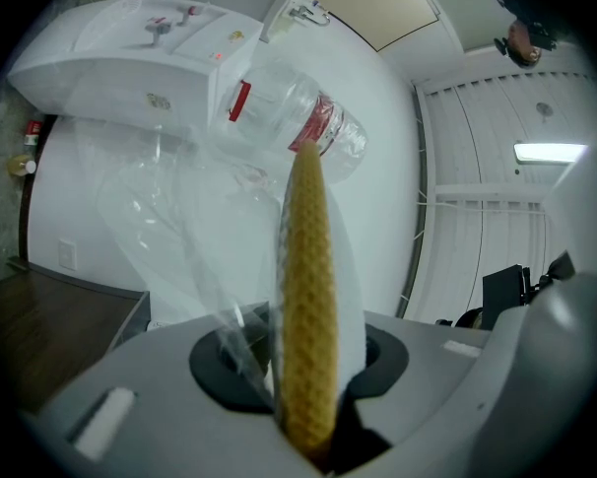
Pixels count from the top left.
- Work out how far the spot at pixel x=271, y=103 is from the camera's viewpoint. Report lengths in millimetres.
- about 276 millimeters
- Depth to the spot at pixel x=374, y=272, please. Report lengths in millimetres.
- about 985 millimeters
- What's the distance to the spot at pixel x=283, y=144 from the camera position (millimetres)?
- about 372 millimeters
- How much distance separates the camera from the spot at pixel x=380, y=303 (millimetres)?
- about 1117 millimeters
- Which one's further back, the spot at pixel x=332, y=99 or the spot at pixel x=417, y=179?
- the spot at pixel x=417, y=179
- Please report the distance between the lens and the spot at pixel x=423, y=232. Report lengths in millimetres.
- about 1300 millimeters
